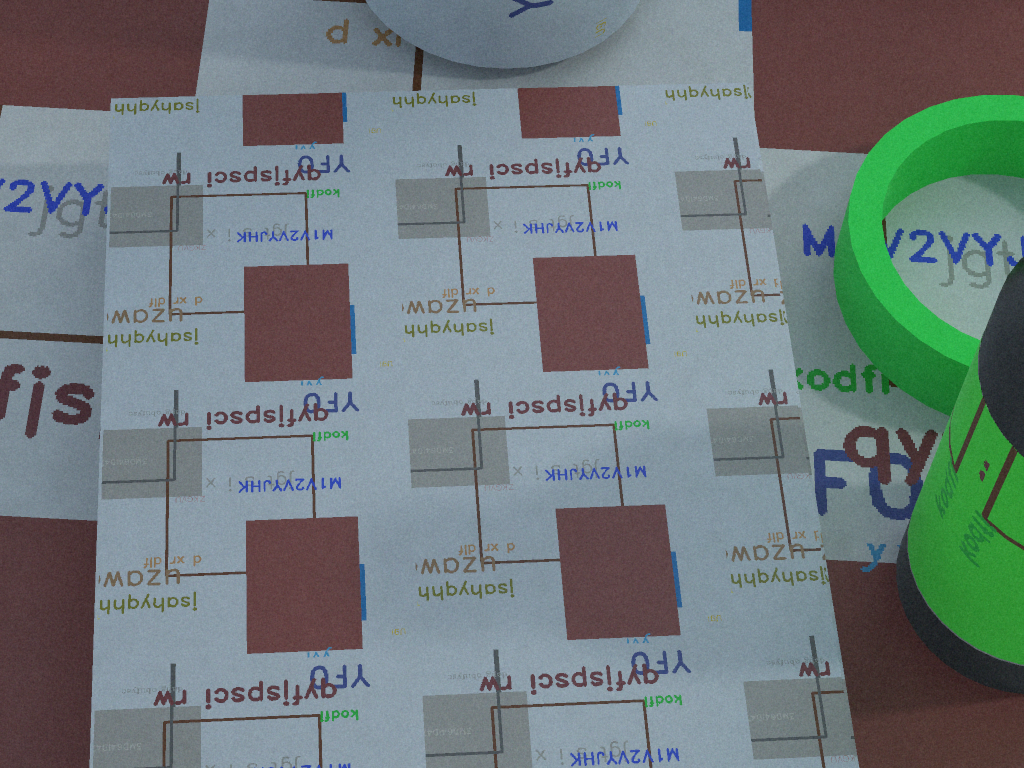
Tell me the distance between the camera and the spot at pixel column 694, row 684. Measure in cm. 51.5 cm
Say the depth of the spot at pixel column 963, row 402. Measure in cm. 50.3 cm
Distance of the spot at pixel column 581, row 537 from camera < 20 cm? no
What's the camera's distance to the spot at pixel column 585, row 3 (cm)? 63.1 cm
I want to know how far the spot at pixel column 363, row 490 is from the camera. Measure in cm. 53.9 cm
